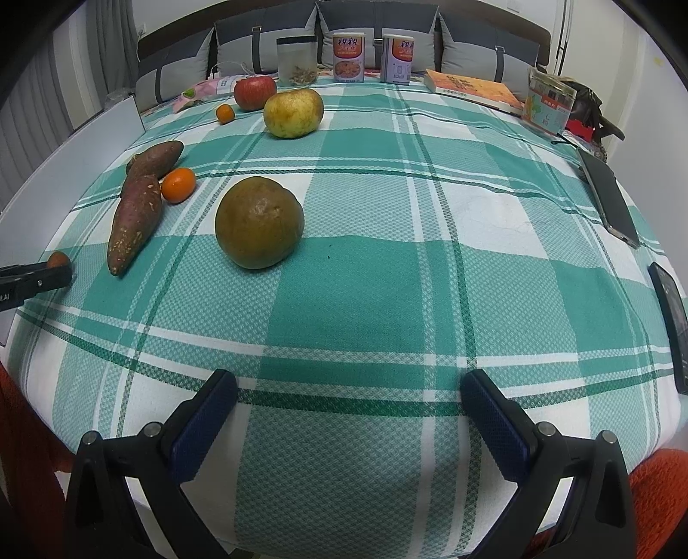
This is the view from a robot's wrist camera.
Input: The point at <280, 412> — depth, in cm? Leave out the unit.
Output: 10.2
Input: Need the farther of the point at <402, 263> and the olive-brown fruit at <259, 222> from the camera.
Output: point at <402, 263>
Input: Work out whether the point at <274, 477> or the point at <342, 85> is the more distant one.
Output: point at <342, 85>
